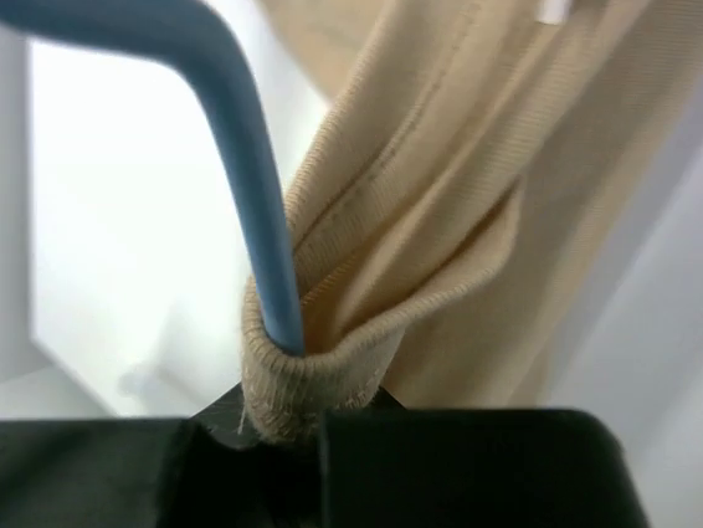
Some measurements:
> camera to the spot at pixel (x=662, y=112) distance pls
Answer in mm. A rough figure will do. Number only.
223
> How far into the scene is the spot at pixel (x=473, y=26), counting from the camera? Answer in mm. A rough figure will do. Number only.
222
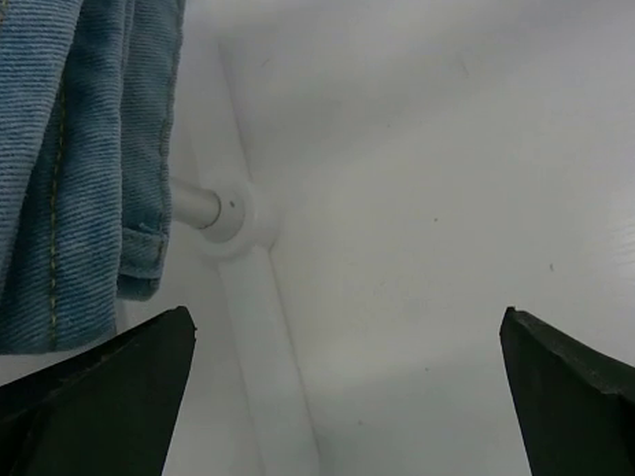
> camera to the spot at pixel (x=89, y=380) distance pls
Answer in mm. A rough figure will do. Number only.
98
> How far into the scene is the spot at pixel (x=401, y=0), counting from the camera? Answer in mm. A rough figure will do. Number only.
351
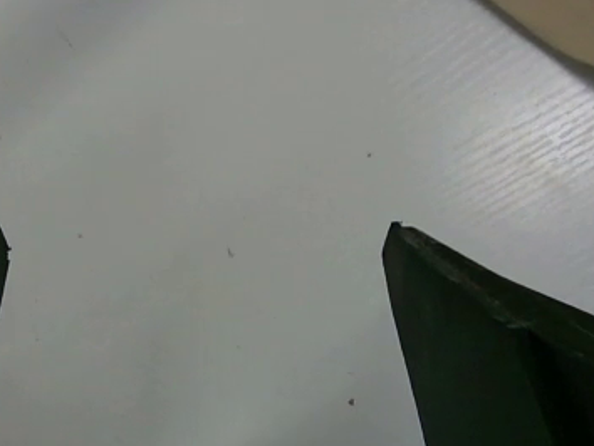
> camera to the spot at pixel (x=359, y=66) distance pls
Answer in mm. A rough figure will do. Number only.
273
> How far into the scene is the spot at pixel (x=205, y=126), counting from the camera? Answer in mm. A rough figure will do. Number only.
285
